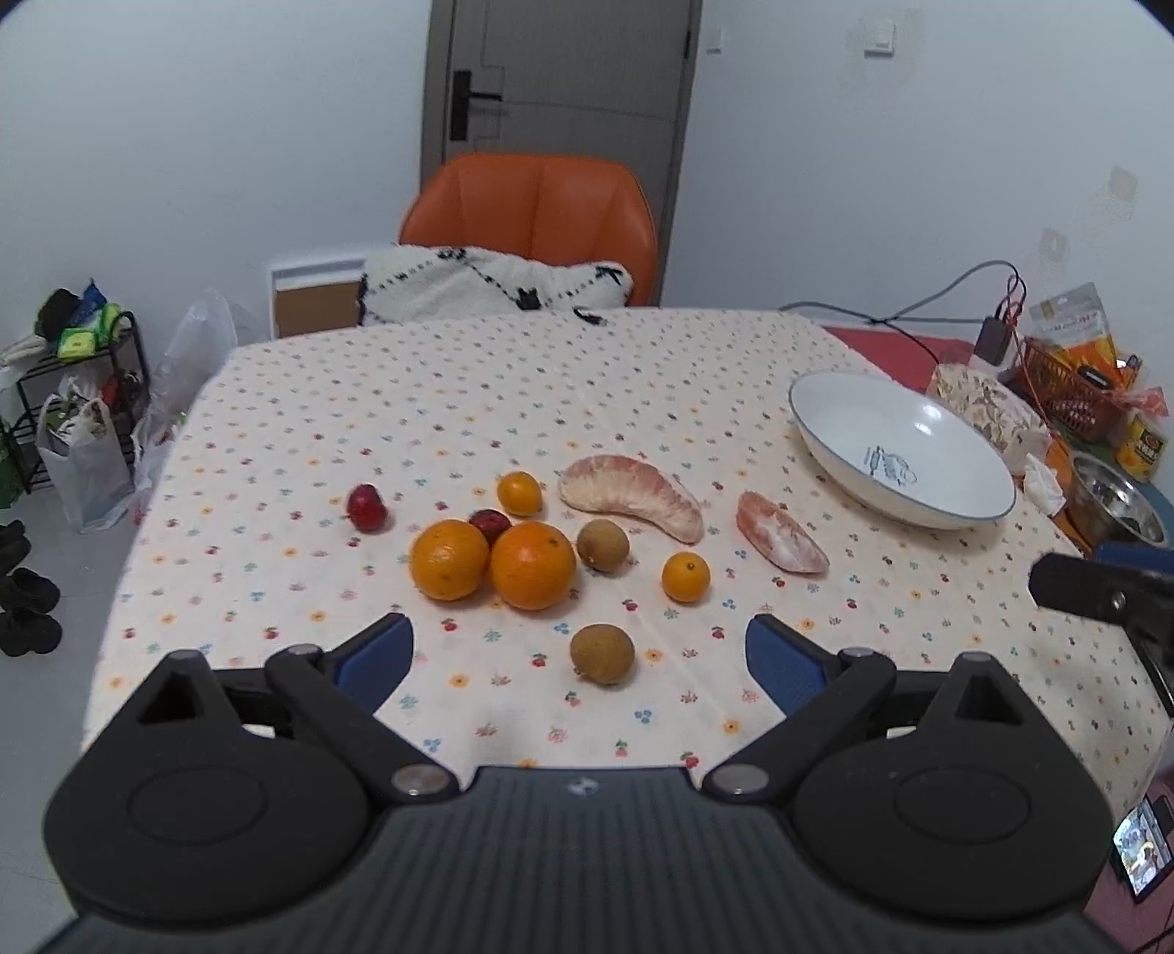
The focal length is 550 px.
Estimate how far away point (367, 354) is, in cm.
47.6
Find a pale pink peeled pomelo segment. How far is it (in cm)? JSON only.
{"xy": [605, 481], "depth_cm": 32.7}
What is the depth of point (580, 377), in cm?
46.8
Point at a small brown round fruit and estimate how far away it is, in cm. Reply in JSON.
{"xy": [601, 544], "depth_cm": 27.9}
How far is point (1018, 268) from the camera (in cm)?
70.6
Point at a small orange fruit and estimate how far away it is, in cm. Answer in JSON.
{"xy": [450, 555], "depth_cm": 24.6}
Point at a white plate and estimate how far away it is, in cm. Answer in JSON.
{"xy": [894, 448], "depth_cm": 41.9}
